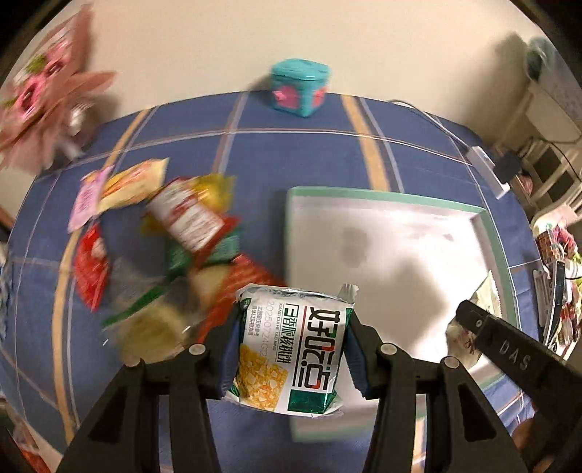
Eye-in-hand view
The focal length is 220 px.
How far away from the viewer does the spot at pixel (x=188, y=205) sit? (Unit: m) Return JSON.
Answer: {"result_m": 0.179}
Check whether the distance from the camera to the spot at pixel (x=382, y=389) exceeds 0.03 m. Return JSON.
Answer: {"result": true}
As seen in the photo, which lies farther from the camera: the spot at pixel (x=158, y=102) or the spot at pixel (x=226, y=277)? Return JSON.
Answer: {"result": "spot at pixel (x=158, y=102)"}
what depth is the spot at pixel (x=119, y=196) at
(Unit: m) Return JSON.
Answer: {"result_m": 0.220}
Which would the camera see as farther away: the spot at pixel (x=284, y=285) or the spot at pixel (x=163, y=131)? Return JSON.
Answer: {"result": "spot at pixel (x=163, y=131)"}
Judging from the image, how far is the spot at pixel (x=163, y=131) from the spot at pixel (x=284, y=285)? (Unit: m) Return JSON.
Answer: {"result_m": 0.337}
